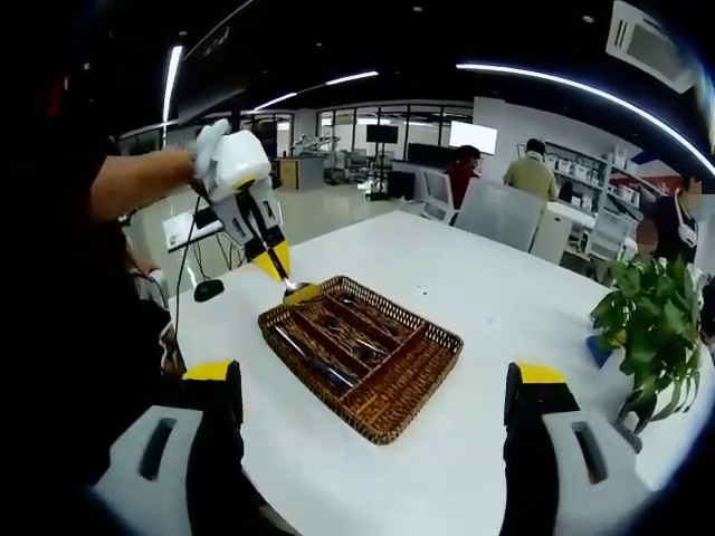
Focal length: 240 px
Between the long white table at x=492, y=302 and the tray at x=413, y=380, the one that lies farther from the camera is the long white table.
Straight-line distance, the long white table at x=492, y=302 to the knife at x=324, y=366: 0.480 meters.
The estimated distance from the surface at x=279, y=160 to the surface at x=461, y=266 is 5.634 meters.
